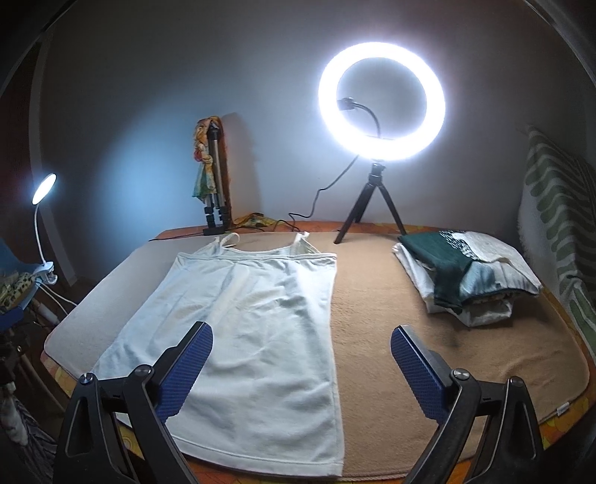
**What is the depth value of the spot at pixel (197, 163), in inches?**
~25.3 inches

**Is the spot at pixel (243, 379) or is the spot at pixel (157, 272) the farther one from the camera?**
the spot at pixel (157, 272)

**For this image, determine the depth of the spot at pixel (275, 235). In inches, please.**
~24.3 inches

